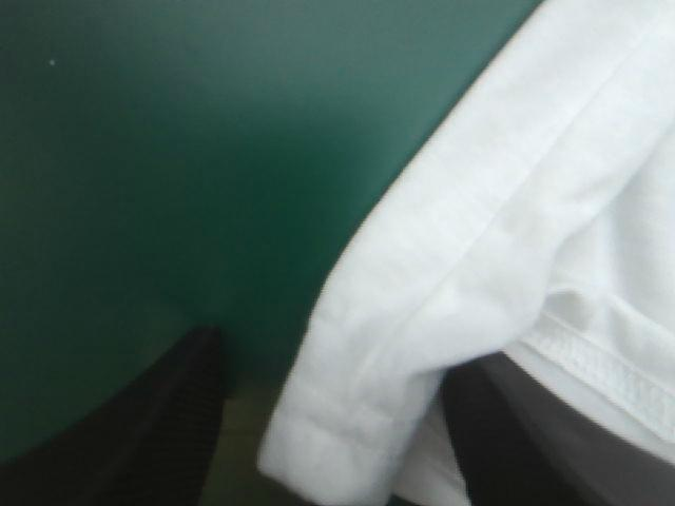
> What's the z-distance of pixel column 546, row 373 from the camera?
About 4.4 inches from the camera.
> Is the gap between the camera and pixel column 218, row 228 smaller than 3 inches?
no
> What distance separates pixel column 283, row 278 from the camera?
Its depth is about 4.3 inches.
